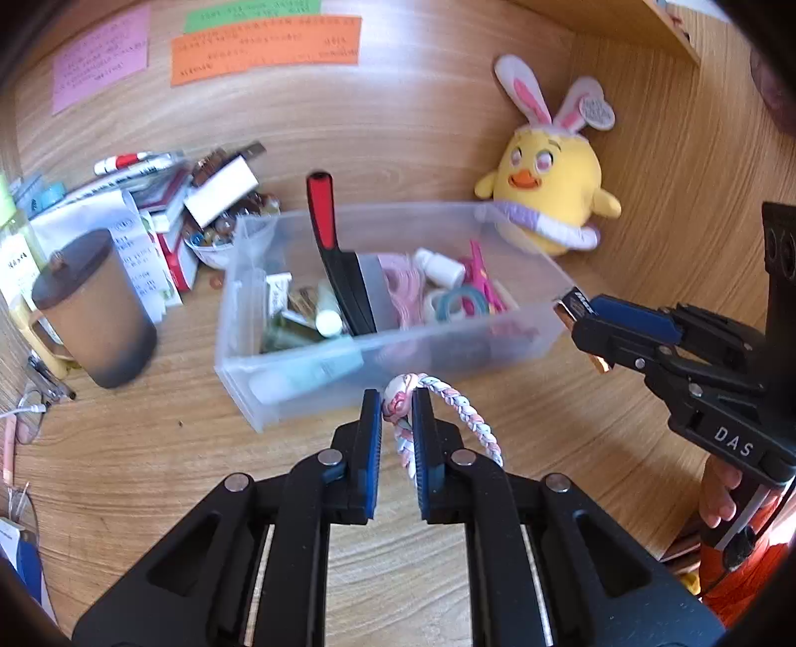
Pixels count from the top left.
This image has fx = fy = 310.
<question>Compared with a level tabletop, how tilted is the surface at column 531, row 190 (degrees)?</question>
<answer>~64 deg</answer>
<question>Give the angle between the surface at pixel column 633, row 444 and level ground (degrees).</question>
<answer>~0 deg</answer>
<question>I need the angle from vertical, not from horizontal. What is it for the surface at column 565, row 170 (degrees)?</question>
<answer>~29 deg</answer>
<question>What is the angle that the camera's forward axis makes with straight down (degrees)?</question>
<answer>~44 deg</answer>
